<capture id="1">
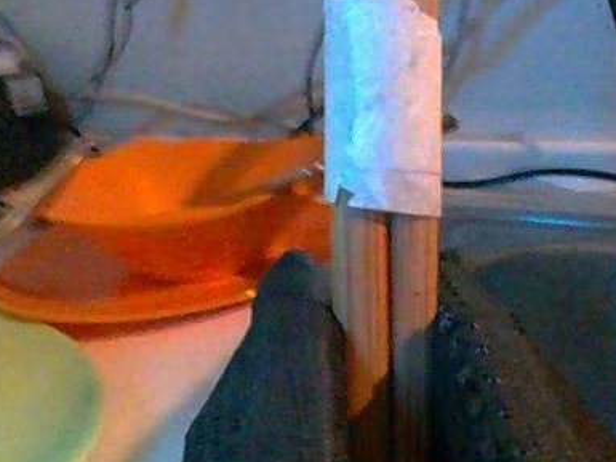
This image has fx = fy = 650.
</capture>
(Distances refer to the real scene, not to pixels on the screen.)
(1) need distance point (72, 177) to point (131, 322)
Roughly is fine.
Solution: 0.13 m.
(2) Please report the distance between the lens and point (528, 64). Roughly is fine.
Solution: 0.44 m.
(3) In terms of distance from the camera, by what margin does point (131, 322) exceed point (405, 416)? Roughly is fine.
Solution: 0.25 m.
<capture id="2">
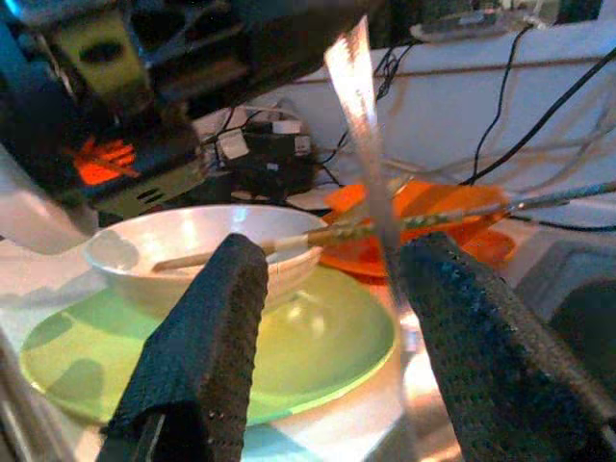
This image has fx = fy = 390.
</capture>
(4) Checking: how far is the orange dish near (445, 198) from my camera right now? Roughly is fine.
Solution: 0.44 m.
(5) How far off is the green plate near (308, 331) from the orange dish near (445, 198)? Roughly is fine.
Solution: 0.27 m.
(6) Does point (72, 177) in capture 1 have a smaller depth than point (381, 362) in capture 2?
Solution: No.
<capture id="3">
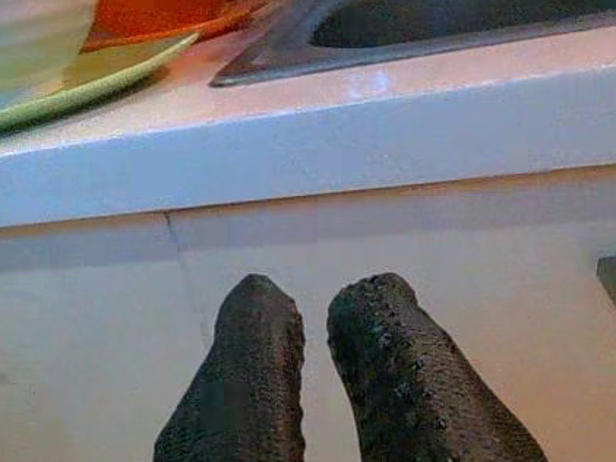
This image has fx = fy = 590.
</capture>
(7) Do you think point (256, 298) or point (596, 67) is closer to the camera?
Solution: Point (256, 298).
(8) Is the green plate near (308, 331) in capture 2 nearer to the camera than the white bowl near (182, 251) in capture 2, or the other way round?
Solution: The green plate.
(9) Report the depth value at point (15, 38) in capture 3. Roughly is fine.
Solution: 0.28 m.
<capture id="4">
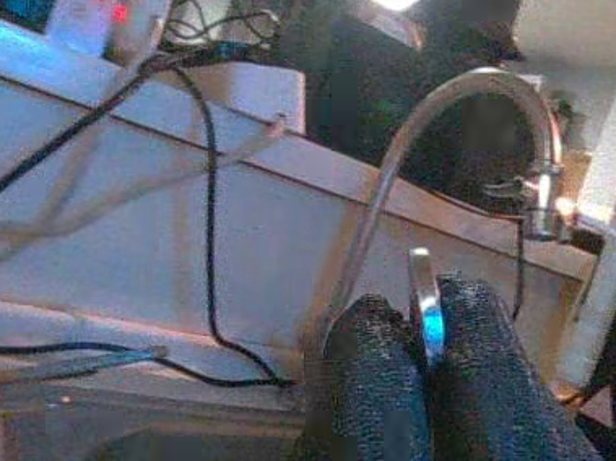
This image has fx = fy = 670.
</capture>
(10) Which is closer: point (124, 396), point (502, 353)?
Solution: Point (502, 353).
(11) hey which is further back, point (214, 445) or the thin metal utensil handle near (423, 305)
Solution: Point (214, 445).
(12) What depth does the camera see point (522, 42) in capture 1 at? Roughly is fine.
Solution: 0.44 m.
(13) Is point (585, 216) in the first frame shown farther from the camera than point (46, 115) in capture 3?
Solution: Yes.
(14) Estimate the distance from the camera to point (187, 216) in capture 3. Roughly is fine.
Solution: 0.24 m.
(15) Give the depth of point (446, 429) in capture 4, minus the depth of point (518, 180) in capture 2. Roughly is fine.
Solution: -0.42 m.
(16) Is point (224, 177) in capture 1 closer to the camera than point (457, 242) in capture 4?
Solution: Yes.
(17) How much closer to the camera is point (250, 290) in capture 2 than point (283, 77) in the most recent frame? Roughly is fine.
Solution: 0.42 m.
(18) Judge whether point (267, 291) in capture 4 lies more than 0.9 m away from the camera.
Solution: No.
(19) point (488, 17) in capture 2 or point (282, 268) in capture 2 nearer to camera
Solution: Point (282, 268) in capture 2.
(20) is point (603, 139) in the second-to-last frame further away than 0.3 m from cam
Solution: No.
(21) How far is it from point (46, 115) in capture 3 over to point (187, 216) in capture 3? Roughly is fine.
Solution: 0.09 m.
